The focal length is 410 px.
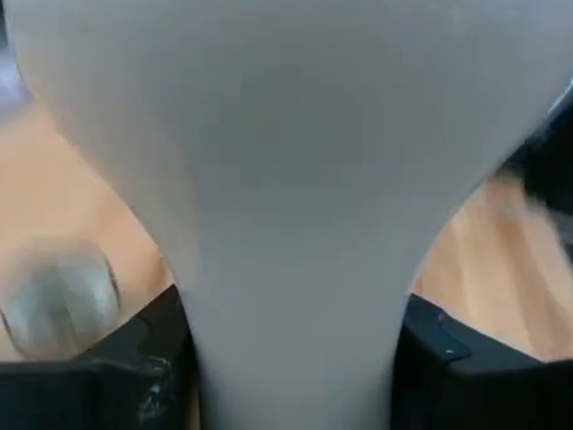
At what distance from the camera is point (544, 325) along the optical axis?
298 millimetres

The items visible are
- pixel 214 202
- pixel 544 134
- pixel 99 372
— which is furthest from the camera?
pixel 544 134

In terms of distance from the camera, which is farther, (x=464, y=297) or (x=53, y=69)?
(x=464, y=297)

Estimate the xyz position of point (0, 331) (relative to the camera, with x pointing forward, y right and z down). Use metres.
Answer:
(0.198, -0.148, 0.061)

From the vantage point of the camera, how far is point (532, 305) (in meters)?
0.31

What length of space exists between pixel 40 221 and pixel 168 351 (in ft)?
0.79

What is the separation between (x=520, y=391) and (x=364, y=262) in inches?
0.96

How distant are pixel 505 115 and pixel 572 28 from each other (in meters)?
0.01

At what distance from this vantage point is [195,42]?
47mm

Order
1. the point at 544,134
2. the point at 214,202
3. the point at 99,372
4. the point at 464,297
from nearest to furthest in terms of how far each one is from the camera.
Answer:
the point at 99,372, the point at 214,202, the point at 464,297, the point at 544,134

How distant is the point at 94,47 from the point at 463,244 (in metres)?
0.33

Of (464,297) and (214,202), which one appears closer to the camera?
(214,202)

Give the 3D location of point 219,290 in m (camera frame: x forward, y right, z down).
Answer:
(0.066, -0.011, 0.012)

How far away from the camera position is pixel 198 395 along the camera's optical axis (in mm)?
77

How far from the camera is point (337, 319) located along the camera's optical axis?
6.7 centimetres

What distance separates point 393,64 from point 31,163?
0.32m

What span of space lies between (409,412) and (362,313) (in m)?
0.02

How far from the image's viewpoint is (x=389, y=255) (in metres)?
0.07

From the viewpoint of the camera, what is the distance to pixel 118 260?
0.25 m

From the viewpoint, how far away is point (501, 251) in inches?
13.56

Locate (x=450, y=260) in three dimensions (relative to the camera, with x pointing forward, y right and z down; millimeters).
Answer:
(322, 122, 34)

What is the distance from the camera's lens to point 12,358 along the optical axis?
0.625ft

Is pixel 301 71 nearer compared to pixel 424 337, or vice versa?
pixel 301 71
